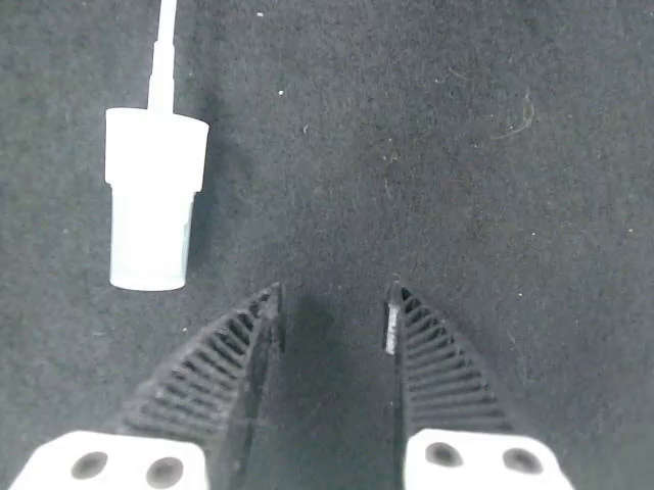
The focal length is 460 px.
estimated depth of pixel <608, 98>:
14.8 cm
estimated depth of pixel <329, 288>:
13.4 cm
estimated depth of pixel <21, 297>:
11.9 cm
